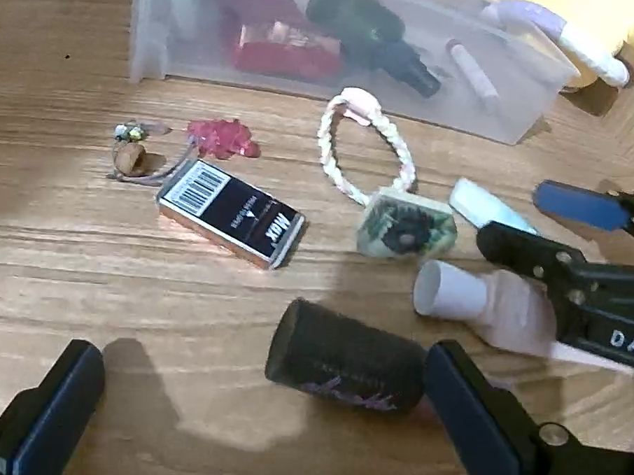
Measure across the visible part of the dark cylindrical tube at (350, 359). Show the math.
True size ≈ 2.4 cm
Opposite edges: (336, 401), (363, 322)
Apparent size = sqrt((363 - 336)^2 + (401 - 322)^2) = 83 px
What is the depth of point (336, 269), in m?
0.162
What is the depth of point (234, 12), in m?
0.177
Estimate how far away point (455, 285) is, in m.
0.146
